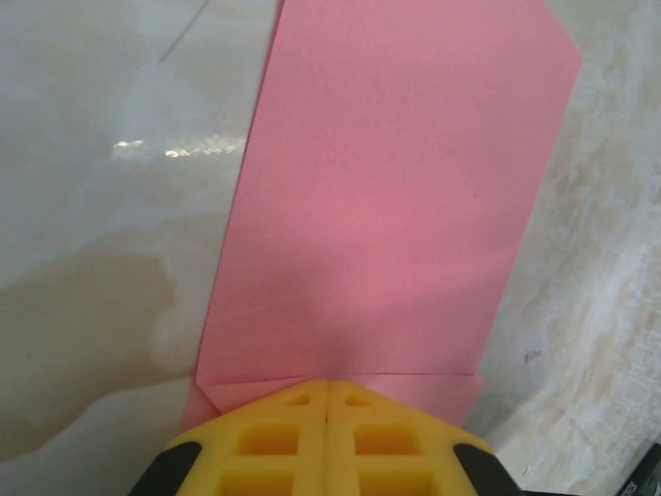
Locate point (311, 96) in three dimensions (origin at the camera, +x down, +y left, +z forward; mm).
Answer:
(-28, 2, 73)

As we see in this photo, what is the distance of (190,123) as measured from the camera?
61 millimetres

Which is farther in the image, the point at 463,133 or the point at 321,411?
the point at 463,133

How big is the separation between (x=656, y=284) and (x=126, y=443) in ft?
0.999

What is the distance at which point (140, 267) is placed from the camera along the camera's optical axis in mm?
62

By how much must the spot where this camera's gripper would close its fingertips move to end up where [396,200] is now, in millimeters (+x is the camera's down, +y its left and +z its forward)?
(-46, -16, 1)

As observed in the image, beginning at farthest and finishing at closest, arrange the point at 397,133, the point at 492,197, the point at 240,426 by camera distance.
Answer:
the point at 492,197
the point at 397,133
the point at 240,426

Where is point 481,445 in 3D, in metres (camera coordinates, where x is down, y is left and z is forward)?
(0.031, -0.025, 0.064)

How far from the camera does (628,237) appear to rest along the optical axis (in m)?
0.198

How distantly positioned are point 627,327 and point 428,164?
0.216 m

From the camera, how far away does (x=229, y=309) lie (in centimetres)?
7.4

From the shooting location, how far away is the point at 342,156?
0.082 m

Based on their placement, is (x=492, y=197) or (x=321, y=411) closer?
(x=321, y=411)

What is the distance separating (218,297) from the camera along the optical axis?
71 mm

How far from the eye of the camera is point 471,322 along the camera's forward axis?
0.128 m

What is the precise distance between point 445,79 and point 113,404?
0.311 ft

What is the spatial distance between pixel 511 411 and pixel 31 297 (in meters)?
0.169

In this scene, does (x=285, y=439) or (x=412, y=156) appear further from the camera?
(x=412, y=156)

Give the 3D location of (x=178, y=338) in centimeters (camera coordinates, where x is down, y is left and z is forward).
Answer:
(1.5, 2.5, 6.9)

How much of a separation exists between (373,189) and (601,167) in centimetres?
12.1

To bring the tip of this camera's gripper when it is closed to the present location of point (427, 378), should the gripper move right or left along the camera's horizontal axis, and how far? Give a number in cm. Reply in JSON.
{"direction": "right", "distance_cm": 3.0}

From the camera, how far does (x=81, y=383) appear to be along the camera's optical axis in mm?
61

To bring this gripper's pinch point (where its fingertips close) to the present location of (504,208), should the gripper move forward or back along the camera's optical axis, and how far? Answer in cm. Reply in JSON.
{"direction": "forward", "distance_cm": 3.0}

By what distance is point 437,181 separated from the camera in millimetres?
102

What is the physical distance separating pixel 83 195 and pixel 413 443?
64 mm

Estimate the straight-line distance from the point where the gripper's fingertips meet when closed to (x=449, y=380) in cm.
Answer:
5.4

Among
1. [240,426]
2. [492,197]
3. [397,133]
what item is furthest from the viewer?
[492,197]
